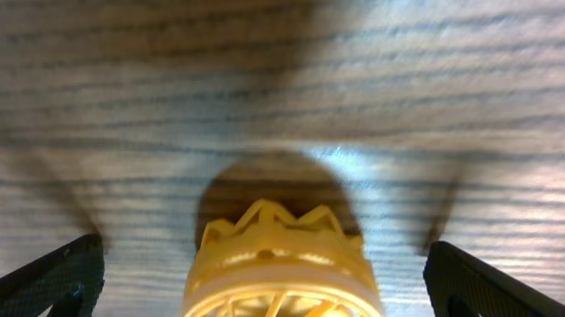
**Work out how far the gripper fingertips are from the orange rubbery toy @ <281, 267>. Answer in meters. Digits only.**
0.026

